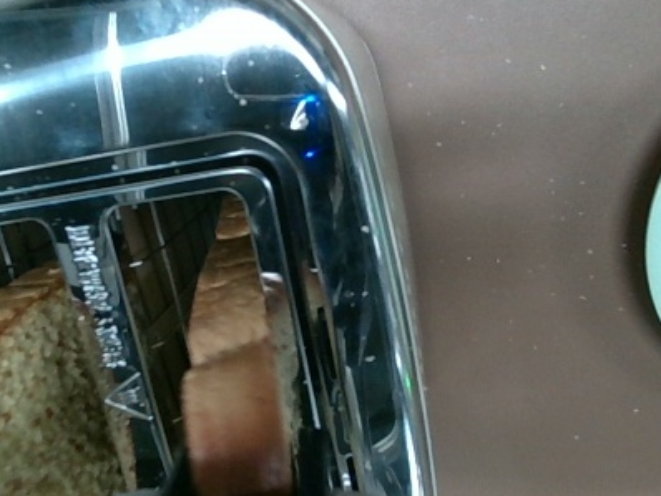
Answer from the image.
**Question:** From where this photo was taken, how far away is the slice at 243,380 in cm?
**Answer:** It's 13 cm away.

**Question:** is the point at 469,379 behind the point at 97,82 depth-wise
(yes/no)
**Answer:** Yes.

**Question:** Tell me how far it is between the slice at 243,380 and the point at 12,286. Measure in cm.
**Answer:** It comes to 9 cm.

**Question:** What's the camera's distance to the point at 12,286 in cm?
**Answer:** Around 19 cm.

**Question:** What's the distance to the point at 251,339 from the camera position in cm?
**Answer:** Roughly 14 cm.

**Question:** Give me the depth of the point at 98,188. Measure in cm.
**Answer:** Roughly 15 cm from the viewpoint.

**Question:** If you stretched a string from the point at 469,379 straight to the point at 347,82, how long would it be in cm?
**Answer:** Just about 25 cm.

